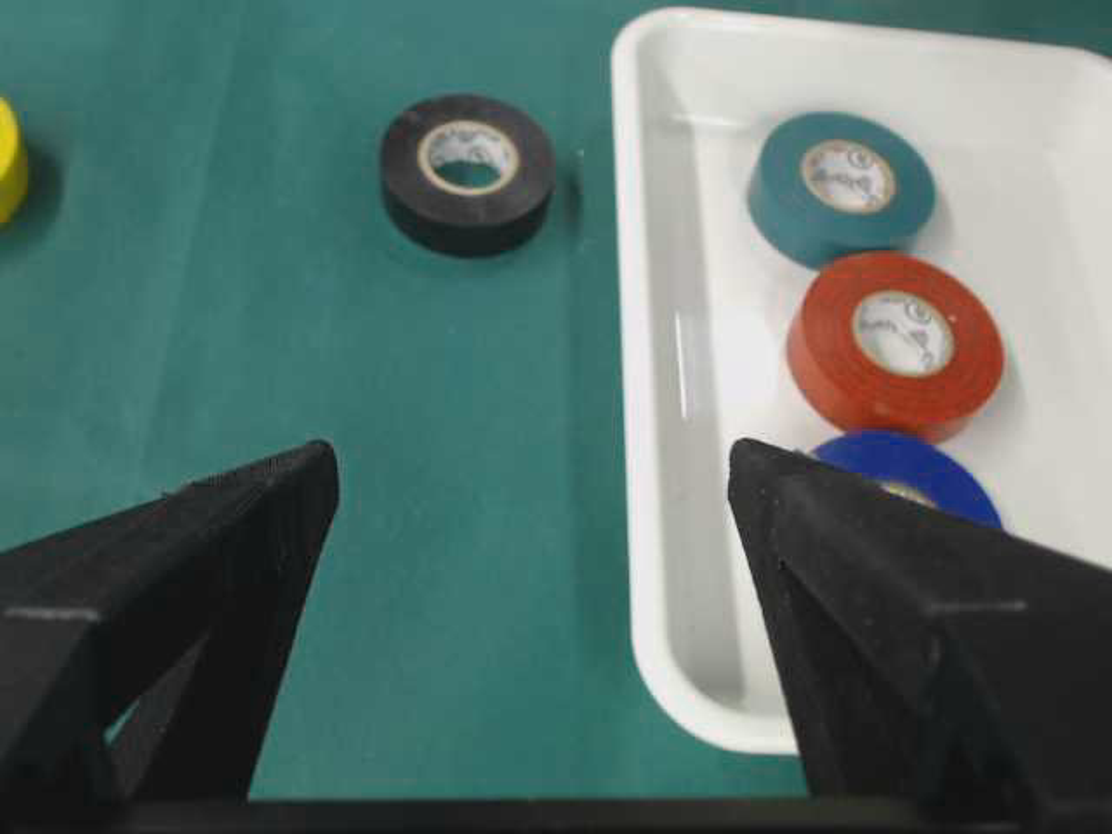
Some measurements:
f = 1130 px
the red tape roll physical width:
70 mm.
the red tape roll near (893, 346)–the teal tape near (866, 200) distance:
63 mm.
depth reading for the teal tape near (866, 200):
435 mm.
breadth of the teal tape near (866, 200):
71 mm.
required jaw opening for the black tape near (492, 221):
63 mm.
